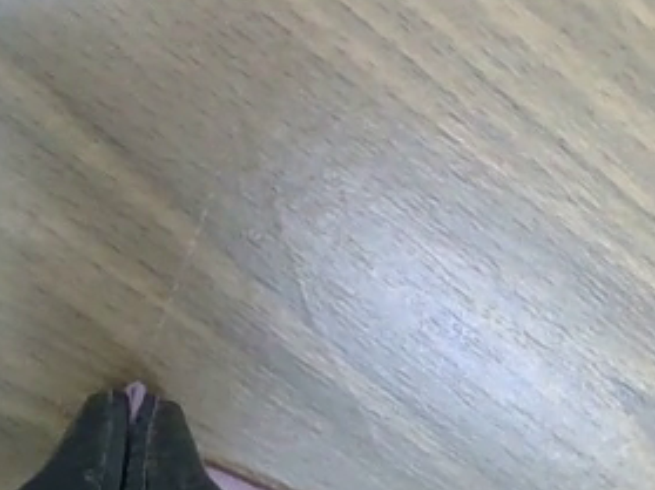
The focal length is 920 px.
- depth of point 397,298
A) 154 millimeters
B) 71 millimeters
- A
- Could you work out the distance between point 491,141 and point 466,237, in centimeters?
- 1.6 centimeters.
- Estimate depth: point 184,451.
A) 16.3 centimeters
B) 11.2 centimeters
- B
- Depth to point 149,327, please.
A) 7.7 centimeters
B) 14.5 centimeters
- B
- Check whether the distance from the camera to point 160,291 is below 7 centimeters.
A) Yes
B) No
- B
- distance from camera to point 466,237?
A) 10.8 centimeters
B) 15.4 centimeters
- B
